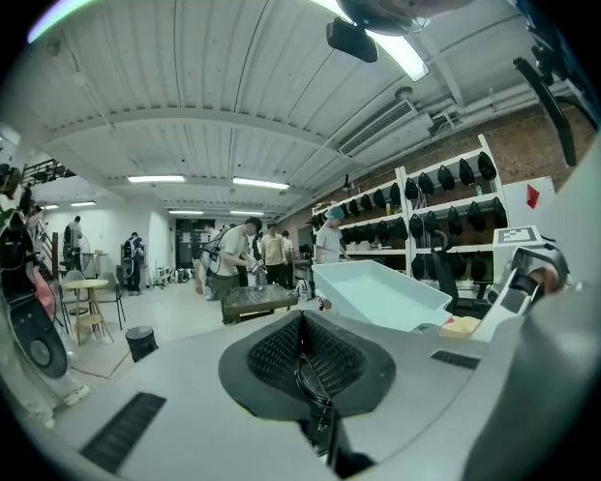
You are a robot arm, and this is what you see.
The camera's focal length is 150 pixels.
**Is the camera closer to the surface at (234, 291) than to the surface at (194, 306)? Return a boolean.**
true

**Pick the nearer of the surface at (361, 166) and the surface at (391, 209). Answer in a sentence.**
From the camera's viewpoint, the closer of the surface at (361, 166) and the surface at (391, 209) is the surface at (391, 209).

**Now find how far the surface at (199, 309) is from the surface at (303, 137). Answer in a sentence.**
A straight line from the surface at (303, 137) to the surface at (199, 309) would be 3.70 m long.

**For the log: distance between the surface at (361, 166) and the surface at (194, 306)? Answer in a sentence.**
The straight-line distance between the surface at (361, 166) and the surface at (194, 306) is 4.66 m.

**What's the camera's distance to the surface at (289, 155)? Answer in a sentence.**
The range from the camera to the surface at (289, 155) is 2.76 m.

